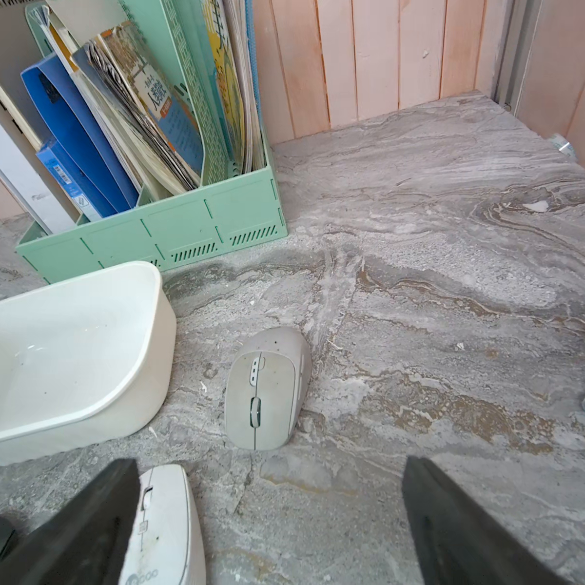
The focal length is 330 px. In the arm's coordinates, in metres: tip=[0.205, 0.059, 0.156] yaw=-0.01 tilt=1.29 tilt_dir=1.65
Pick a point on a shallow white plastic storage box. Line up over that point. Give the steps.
Shallow white plastic storage box: at (46, 379)
Spot straight below the gripper: (354, 571)
Error right in the picture ≈ -0.317 m
Error up in the picture ≈ 0.165 m
Picture right, in the arm's axes = (cos(yaw), sin(yaw)) = (cos(-0.01), sin(-0.01)) = (1.000, -0.010)
Picture up, in the arm's axes = (-sin(yaw), cos(yaw)) = (0.010, 1.000)
Move = error right × picture right + error up × picture up = -0.317 × (1.000, -0.010) + 0.165 × (0.010, 1.000) = (-0.315, 0.168) m
Target = tip + move = (0.205, 0.059) + (-0.315, 0.168) = (-0.110, 0.227) m
Length of the move = √((-0.315)² + 0.168²) = 0.357 m
Lined up before the move (within 0.02 m)? 0.357 ≥ 0.02, so no
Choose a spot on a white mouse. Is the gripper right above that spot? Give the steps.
White mouse: at (163, 559)
Spot straight below the gripper: (354, 571)
Error right in the picture ≈ -0.110 m
Error up in the picture ≈ 0.003 m
Picture right, in the arm's axes = (cos(yaw), sin(yaw)) = (cos(-0.01), sin(-0.01)) = (1.000, -0.010)
Picture up, in the arm's axes = (-sin(yaw), cos(yaw)) = (0.010, 1.000)
Move = error right × picture right + error up × picture up = -0.110 × (1.000, -0.010) + 0.003 × (0.010, 1.000) = (-0.110, 0.004) m
Target = tip + move = (0.205, 0.059) + (-0.110, 0.004) = (0.095, 0.063) m
Length of the move = √((-0.110)² + 0.004²) = 0.110 m
Lined up (within 0.02 m)? 0.110 ≥ 0.02, so no
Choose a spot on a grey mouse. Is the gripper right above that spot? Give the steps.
Grey mouse: at (270, 370)
Spot straight below the gripper: (354, 571)
Error right in the picture ≈ -0.044 m
Error up in the picture ≈ 0.113 m
Picture right, in the arm's axes = (cos(yaw), sin(yaw)) = (cos(-0.01), sin(-0.01)) = (1.000, -0.010)
Picture up, in the arm's axes = (-sin(yaw), cos(yaw)) = (0.010, 1.000)
Move = error right × picture right + error up × picture up = -0.044 × (1.000, -0.010) + 0.113 × (0.010, 1.000) = (-0.043, 0.113) m
Target = tip + move = (0.205, 0.059) + (-0.043, 0.113) = (0.162, 0.172) m
Length of the move = √((-0.043)² + 0.113²) = 0.121 m
Lined up (within 0.02 m)? 0.121 ≥ 0.02, so no
